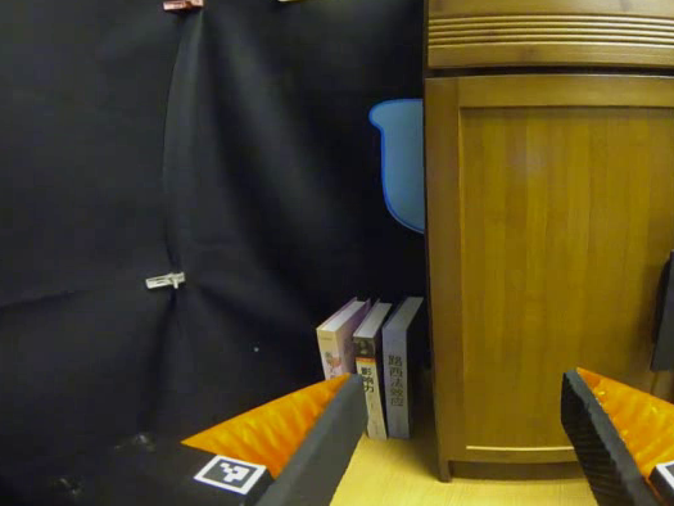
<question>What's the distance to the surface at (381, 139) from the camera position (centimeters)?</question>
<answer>Estimated at 77.6 cm.</answer>
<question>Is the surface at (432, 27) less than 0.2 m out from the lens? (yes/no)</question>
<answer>No.</answer>
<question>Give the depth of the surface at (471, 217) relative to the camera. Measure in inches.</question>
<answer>It's roughly 14.4 in from the lens.</answer>
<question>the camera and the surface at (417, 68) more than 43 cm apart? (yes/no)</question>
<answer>Yes.</answer>
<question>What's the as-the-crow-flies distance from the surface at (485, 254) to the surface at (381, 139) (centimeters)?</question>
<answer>The distance is about 48.3 cm.</answer>
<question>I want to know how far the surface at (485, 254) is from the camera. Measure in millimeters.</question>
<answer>371 mm from the camera.</answer>
